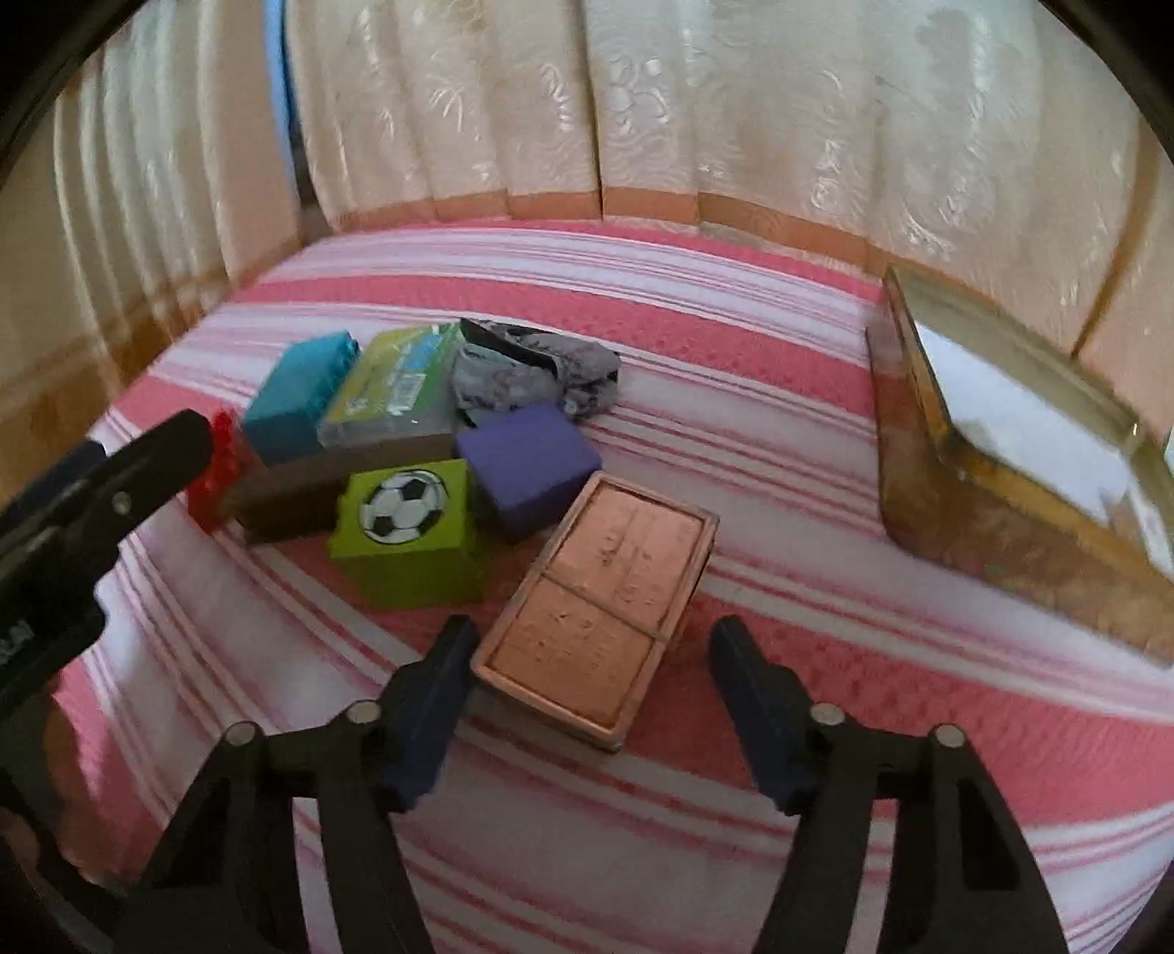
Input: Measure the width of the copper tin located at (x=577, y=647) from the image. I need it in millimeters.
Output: Approximately 41 mm.
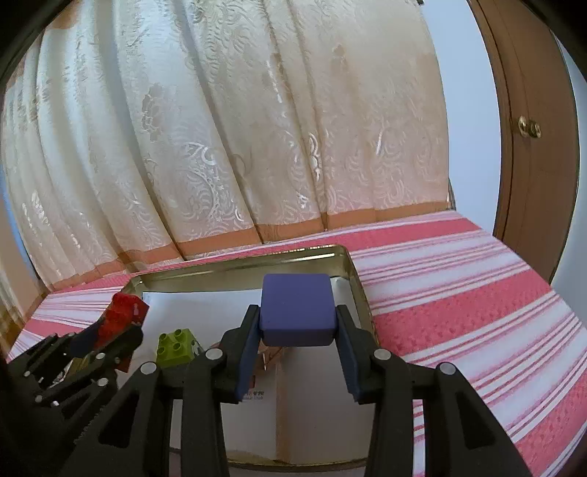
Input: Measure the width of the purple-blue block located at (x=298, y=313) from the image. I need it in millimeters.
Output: Approximately 38 mm.
